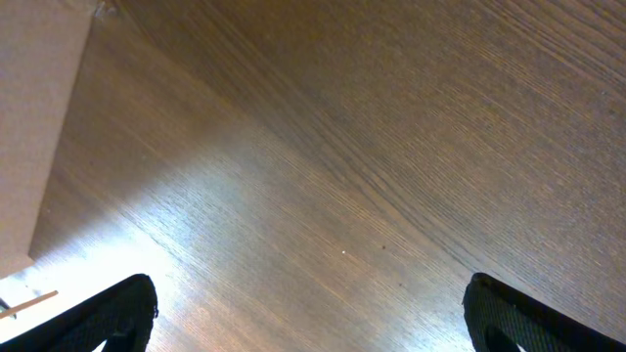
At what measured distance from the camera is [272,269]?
0.337m

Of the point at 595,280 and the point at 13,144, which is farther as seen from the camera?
the point at 13,144

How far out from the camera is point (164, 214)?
1.187ft

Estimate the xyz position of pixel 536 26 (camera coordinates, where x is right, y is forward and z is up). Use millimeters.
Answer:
(153, 217, 104)

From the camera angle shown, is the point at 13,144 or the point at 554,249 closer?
the point at 554,249

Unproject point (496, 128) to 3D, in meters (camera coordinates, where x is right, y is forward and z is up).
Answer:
(0.138, 0.240, 0.037)

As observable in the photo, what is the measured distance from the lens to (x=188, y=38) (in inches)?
11.59

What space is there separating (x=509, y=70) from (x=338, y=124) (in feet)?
0.435

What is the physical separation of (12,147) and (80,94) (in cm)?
9.1

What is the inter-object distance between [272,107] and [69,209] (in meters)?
0.326

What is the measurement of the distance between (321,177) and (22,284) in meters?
0.537

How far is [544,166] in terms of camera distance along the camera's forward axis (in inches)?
9.36

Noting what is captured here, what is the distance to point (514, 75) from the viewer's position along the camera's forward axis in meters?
0.228

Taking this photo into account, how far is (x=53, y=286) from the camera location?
1.553 feet

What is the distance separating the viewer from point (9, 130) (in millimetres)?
328

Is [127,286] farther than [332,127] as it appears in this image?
No

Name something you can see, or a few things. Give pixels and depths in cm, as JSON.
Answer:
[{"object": "table", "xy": [372, 147], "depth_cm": 27.1}]

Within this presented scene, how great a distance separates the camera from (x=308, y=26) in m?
0.260
